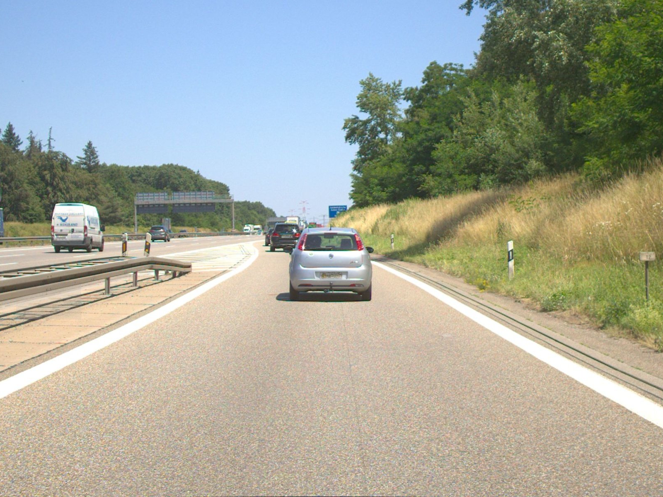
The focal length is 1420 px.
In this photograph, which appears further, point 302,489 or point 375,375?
point 375,375

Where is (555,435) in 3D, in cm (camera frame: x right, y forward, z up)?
(162, 1031, -134)

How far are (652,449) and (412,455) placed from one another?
5.61ft

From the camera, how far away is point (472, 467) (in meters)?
8.88

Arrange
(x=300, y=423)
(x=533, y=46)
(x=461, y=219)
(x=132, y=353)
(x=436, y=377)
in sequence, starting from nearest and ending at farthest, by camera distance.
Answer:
(x=300, y=423)
(x=436, y=377)
(x=132, y=353)
(x=533, y=46)
(x=461, y=219)

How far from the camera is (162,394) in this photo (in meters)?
12.5

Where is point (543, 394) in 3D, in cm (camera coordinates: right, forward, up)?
(190, 1278, -130)

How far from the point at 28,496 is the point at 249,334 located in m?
11.7

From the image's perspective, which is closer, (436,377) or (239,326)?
(436,377)

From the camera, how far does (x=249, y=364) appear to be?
15296mm

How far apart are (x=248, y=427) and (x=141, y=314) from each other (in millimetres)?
13068

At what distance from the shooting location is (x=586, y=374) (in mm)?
14602

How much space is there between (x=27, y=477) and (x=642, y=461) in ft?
12.7

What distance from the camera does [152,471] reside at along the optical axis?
8.61m

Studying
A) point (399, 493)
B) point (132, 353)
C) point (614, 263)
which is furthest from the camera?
point (614, 263)

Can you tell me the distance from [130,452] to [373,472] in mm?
1779

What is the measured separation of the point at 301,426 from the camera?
10.7 m

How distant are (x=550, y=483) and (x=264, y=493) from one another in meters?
1.72

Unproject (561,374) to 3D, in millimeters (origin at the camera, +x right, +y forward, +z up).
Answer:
(2357, 14590, -1280)

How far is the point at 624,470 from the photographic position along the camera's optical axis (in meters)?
8.86

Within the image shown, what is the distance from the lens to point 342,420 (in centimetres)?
1095

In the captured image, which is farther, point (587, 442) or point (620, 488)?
point (587, 442)

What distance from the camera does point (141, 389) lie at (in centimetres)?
1293
